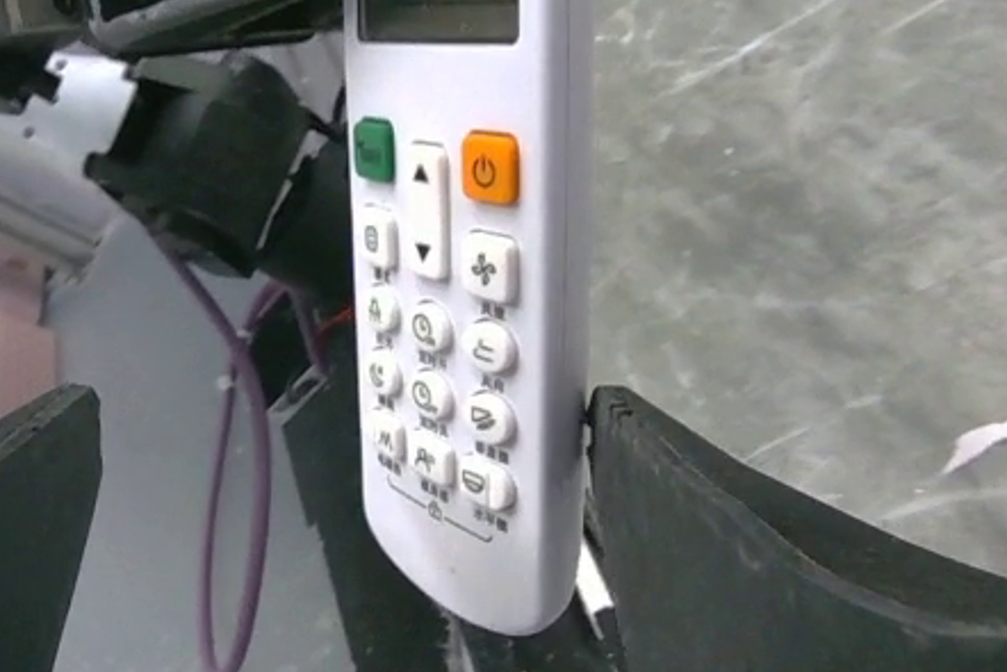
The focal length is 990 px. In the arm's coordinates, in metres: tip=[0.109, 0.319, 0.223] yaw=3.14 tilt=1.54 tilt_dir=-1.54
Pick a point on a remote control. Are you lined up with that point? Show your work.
Remote control: pixel (470, 30)
Spot straight below the gripper: (422, 443)
Offset right in the picture ≈ 0.043 m
Offset up in the picture ≈ 0.034 m
Picture right, in the arm's axes = (cos(yaw), sin(yaw)) = (cos(3.14), sin(3.14)) = (-1.000, 0.002)
Picture up, in the arm's axes = (-sin(yaw), cos(yaw)) = (-0.002, -1.000)
Move = offset right * picture right + offset up * picture up = 0.043 * (-1.000, 0.002) + 0.034 * (-0.002, -1.000) = (-0.043, -0.034) m
Goal = tip + move = (0.109, 0.319) + (-0.043, -0.034) = (0.066, 0.285) m
Distance to move = sqrt((-0.043)^2 + (-0.034)^2) = 0.055 m
Lined up (within 0.02 m)? 0.055 >= 0.02, so no
